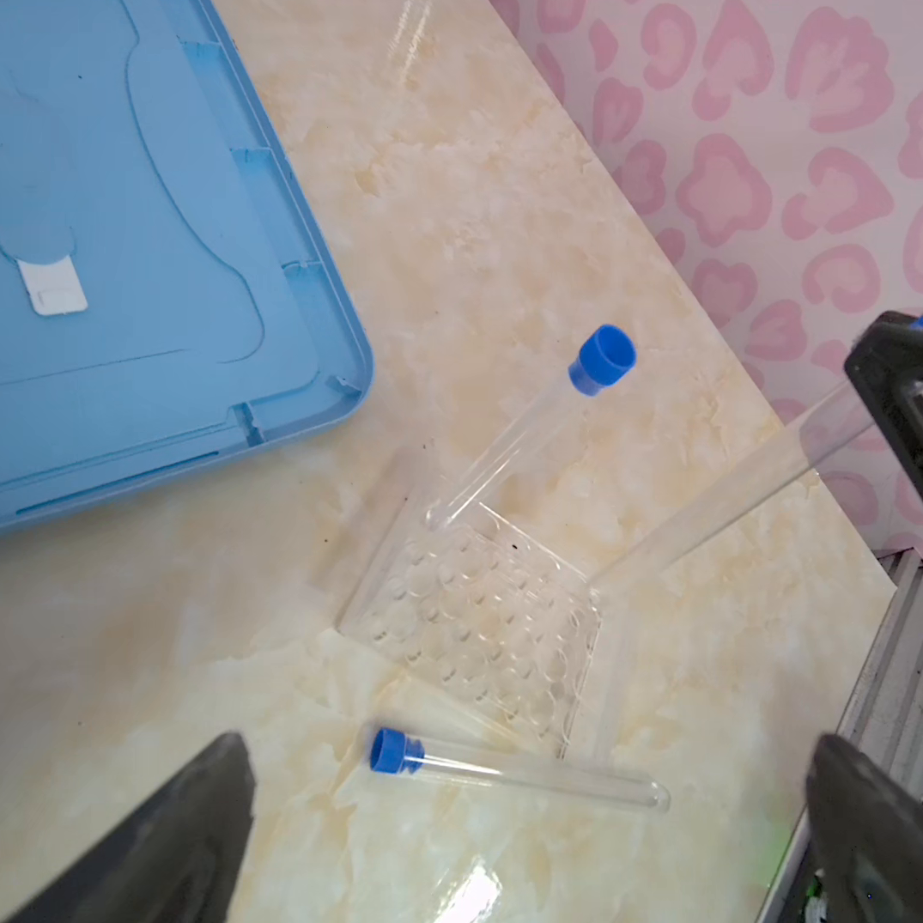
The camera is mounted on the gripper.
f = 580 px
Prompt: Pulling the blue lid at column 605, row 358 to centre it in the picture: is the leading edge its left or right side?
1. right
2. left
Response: 2

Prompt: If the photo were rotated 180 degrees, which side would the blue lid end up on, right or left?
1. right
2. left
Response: 2

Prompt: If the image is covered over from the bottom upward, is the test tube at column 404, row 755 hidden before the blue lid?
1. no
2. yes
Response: 2

